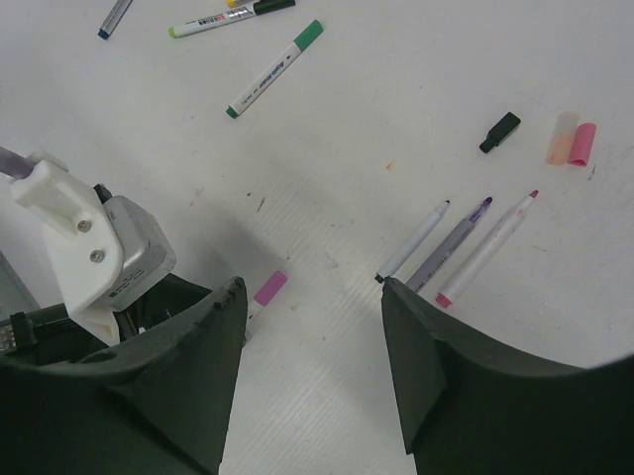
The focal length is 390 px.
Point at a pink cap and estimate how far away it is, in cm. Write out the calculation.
Location: (584, 138)
Edge pixels: (577, 166), (588, 122)
Span in the image = √((588 − 577)² + (166 − 122)²) = 45 px
Real span ≈ 3.3 cm
Distance = focal length × real span ÷ span in the image = 390 × 3.3 ÷ 45 = 28.6 cm
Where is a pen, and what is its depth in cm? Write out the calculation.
Location: (434, 217)
Edge pixels: (378, 281), (449, 201)
Span in the image = √((449 − 378)² + (281 − 201)²) = 107 px
Real span ≈ 8.6 cm
Distance = focal length × real span ÷ span in the image = 390 × 8.6 ÷ 107 = 31.3 cm
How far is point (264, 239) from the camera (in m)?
0.345
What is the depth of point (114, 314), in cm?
19.5
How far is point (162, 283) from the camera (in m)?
0.270
